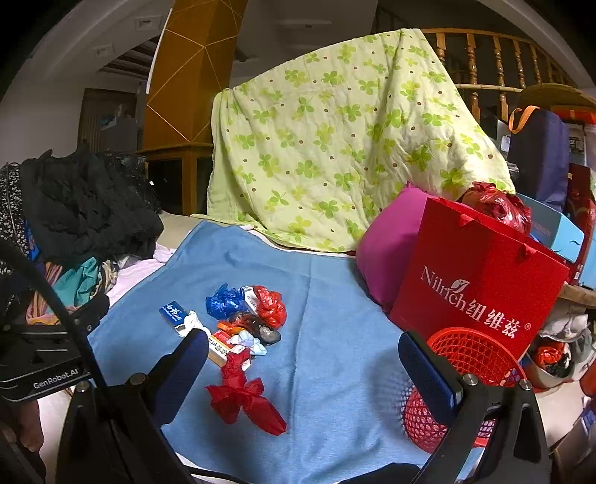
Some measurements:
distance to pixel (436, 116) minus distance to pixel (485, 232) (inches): 13.6
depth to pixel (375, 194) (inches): 38.4
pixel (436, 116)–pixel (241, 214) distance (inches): 41.0
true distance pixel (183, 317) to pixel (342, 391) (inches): 14.3
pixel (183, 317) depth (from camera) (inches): 17.5
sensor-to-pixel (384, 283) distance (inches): 23.6
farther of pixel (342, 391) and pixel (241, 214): pixel (241, 214)
